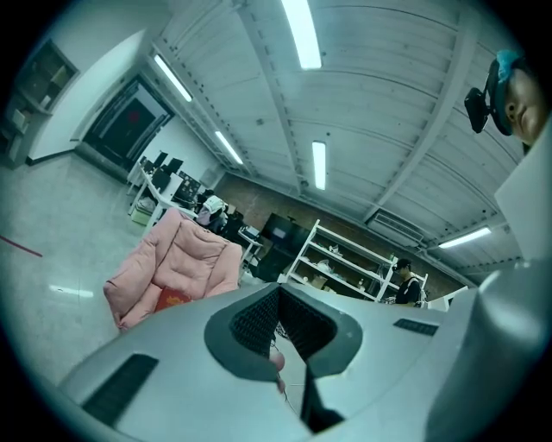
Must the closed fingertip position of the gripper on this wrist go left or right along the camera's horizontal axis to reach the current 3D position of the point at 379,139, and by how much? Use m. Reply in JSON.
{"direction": "right", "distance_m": 1.357}

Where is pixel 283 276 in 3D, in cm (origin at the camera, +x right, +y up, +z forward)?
(12.3, -132.4, 275.7)

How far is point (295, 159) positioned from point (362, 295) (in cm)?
329.8

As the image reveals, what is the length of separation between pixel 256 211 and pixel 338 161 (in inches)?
109.72

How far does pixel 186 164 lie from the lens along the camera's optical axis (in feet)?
12.18

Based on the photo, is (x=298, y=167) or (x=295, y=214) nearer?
(x=298, y=167)

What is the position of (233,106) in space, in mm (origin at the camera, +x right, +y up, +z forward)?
(-916, 2282, 2142)

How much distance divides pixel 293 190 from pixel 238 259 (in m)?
3.39

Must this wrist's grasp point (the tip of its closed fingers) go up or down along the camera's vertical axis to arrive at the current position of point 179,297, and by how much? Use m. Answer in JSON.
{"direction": "down", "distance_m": 0.394}

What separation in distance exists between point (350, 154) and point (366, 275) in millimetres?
2563

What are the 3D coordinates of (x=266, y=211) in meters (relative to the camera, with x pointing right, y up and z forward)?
(-0.364, 0.167, 4.042)

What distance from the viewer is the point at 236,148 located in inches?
137.70

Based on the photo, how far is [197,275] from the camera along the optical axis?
2.497ft

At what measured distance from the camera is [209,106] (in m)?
2.27

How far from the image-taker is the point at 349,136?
63.09 inches

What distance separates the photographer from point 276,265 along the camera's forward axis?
2.05m

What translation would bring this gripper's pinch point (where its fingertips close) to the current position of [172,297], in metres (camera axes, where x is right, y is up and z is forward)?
(-0.572, -0.375, 0.410)

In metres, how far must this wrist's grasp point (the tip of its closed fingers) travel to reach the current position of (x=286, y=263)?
2.09

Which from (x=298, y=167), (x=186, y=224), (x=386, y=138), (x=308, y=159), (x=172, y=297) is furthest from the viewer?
(x=298, y=167)

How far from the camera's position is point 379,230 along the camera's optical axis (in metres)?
2.81

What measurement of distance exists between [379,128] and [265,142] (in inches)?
92.99

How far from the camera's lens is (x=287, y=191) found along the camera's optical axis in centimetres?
405.1

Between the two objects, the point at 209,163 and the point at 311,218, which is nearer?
the point at 311,218

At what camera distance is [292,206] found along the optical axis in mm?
3890

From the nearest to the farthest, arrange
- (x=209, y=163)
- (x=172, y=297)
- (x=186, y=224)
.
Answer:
1. (x=172, y=297)
2. (x=186, y=224)
3. (x=209, y=163)

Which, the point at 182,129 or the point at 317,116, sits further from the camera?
the point at 182,129

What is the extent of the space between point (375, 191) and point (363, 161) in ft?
2.50
